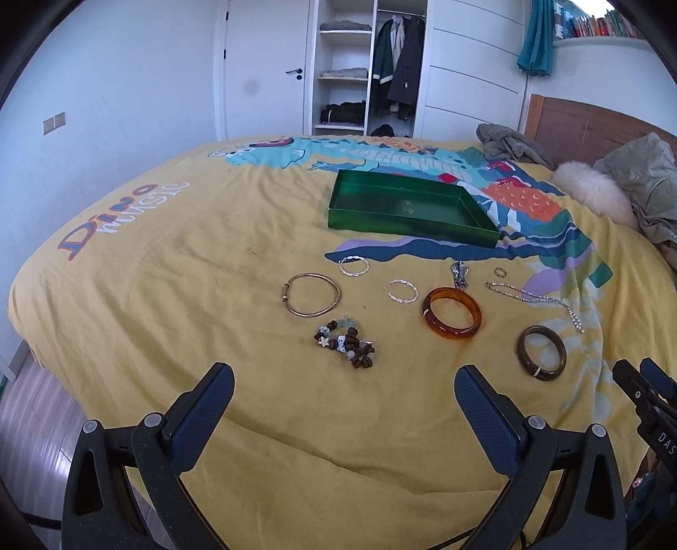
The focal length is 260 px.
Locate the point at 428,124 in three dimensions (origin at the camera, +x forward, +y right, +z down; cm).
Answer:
(140.7, 55.3, -107.7)

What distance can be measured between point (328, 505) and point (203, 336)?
0.20m

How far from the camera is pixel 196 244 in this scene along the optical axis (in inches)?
14.08

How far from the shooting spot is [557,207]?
45.5cm

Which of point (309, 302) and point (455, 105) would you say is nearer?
point (309, 302)

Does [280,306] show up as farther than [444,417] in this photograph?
Yes

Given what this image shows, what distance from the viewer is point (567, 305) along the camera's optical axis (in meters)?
0.29

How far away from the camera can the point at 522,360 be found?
236 mm

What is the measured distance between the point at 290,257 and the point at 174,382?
22.6 centimetres

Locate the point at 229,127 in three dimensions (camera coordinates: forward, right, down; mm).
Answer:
(2055, -1146, -1610)

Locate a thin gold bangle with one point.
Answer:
(312, 294)

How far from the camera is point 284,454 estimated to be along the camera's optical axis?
17.3 centimetres

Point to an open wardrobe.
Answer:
(368, 68)

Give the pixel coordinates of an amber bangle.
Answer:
(452, 313)

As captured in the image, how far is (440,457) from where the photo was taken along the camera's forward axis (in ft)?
0.57

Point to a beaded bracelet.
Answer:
(346, 342)

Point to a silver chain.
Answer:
[541,298]

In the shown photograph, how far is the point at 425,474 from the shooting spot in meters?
0.16

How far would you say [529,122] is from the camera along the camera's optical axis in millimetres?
1027

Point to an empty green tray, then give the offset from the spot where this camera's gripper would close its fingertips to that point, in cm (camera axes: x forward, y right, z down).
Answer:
[423, 231], offset (27.0, 12.8, -12.7)

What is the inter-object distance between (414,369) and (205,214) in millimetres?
447

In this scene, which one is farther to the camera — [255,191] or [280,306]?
[255,191]

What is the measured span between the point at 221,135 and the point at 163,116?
2.654 feet
